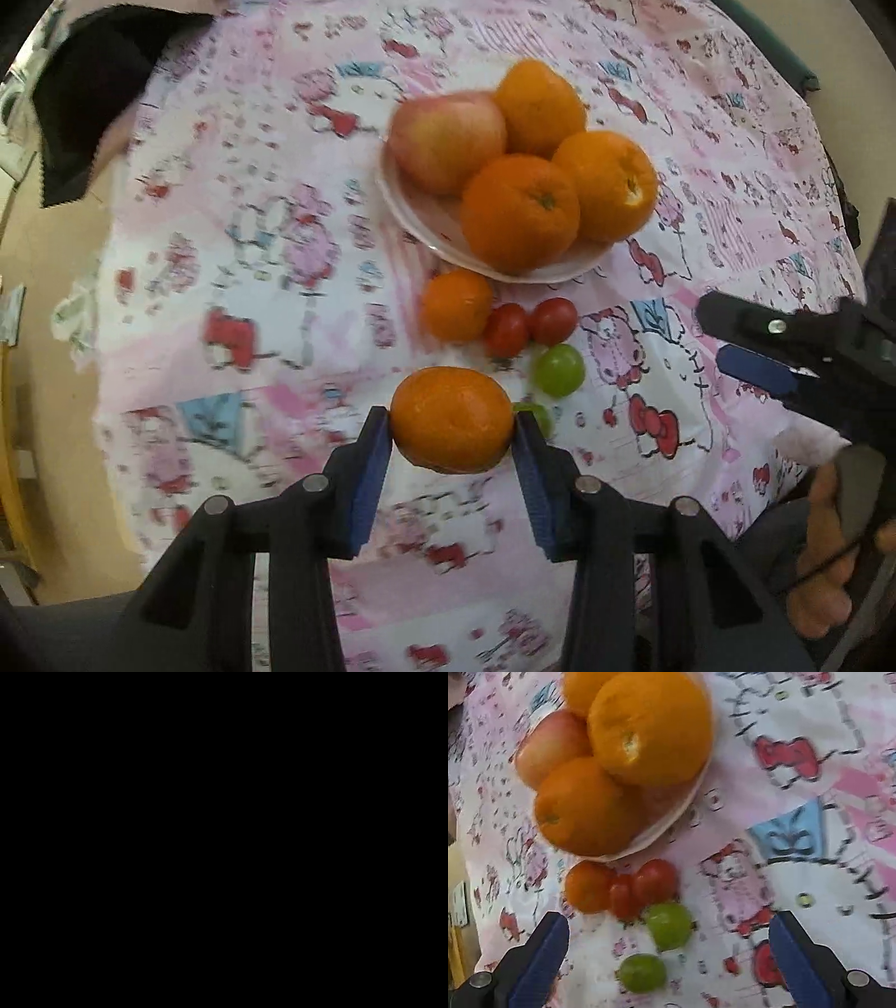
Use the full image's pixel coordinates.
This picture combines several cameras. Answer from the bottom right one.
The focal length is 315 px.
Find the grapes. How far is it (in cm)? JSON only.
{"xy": [669, 925], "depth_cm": 20.7}
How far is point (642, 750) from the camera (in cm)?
16.7
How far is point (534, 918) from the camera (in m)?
0.30
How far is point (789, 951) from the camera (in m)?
0.09
